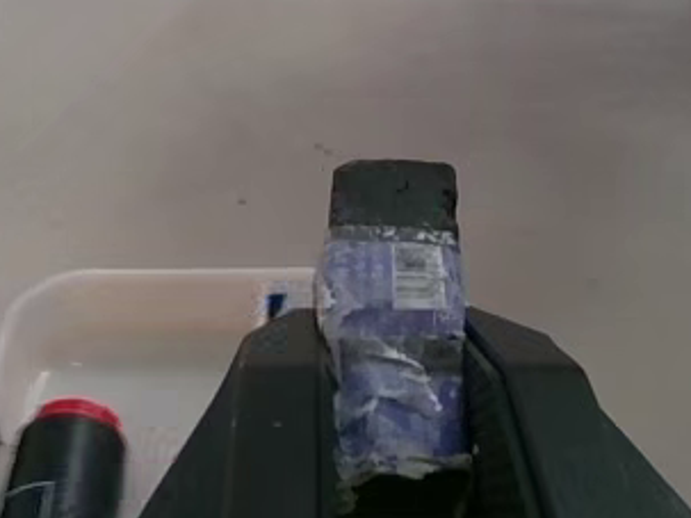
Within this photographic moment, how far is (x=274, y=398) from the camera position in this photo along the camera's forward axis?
74 mm

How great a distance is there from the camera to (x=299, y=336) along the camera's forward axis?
0.09 m

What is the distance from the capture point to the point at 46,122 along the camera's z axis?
22.6cm

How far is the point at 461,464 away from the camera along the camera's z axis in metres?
0.08

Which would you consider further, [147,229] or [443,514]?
[147,229]

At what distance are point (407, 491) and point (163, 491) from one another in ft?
0.08

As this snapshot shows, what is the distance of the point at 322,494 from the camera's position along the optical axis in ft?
0.21

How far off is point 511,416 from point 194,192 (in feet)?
0.46

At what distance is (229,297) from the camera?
16.7 centimetres

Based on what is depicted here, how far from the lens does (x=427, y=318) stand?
0.09 m

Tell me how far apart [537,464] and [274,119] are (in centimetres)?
17.0

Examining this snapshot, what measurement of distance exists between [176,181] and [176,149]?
0.54 inches

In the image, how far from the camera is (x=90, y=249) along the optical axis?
183 millimetres

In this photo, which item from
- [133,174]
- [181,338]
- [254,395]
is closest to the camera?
[254,395]

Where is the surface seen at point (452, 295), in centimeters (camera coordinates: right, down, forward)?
(1.1, 0.4, 9.1)

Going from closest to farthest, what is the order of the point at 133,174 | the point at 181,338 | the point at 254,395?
the point at 254,395 < the point at 181,338 < the point at 133,174

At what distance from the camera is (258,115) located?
22.8 centimetres

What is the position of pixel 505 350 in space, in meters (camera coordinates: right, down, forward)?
(0.014, 0.008, 0.082)

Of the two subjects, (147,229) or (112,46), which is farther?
(112,46)

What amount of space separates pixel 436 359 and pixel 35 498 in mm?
74

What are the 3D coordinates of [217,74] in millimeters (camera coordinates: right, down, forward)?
(-35, -50, 244)

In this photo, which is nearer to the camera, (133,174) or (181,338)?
(181,338)
